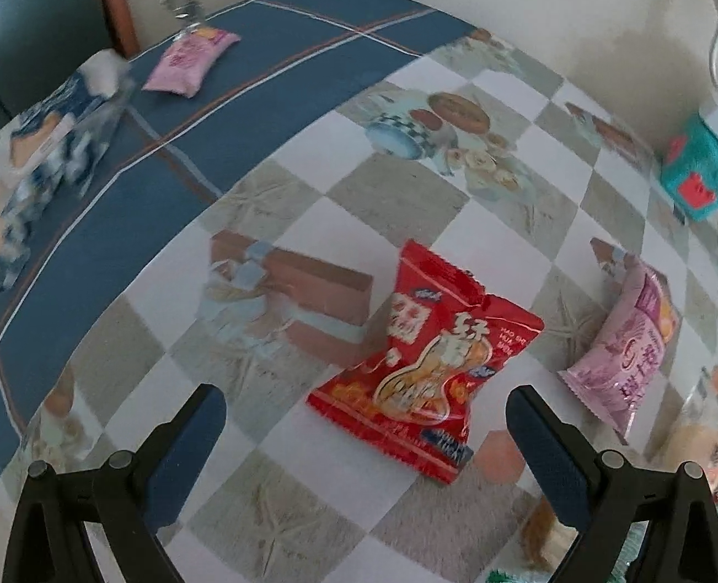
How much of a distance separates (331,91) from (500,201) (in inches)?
5.96

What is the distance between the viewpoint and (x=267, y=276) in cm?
17.1

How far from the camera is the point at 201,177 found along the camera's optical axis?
192 mm

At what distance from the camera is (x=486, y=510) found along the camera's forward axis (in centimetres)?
13.4

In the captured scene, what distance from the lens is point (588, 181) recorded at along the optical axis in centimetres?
21.7

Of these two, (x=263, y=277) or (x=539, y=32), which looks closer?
(x=263, y=277)

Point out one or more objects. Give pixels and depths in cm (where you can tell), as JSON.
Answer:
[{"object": "red peanut packet", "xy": [426, 362], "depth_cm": 11.8}, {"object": "blue-patterned bag", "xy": [51, 149]}]

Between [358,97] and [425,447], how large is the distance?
23.6cm

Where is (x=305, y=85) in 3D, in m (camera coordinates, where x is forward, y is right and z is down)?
(0.231, -0.043, -0.164)

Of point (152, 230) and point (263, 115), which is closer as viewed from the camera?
point (152, 230)

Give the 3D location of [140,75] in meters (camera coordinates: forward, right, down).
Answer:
(0.241, -0.226, -0.222)

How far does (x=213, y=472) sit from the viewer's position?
13.3 cm

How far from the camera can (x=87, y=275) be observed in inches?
6.38

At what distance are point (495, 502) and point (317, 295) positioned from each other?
140 mm

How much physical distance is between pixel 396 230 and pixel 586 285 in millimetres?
129

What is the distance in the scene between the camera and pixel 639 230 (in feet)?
0.675

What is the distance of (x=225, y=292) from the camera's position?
16.6 centimetres

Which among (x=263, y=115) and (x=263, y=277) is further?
(x=263, y=115)
